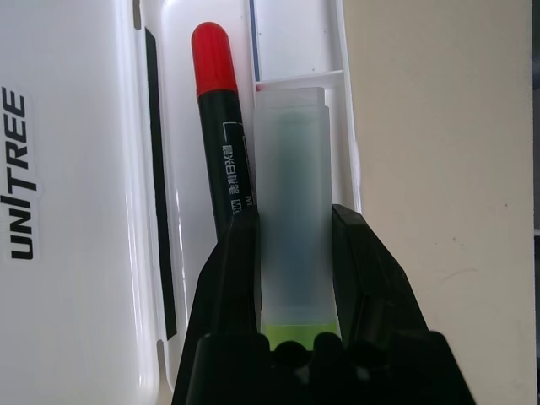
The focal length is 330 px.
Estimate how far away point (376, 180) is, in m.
0.143
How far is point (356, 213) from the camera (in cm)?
10.7
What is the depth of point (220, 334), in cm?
6.4
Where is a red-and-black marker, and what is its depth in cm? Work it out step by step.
Pixel: (228, 164)
Edge pixels: (202, 131), (242, 125)
Apparent size = sqrt((242 - 202)^2 + (131 - 125)^2) = 40 px
Actual size: about 1.7 cm
Distance = focal length * actual size / apparent size = 330 * 1.7 / 40 = 14.0 cm
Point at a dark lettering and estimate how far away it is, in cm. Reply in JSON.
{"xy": [12, 158], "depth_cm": 10.2}
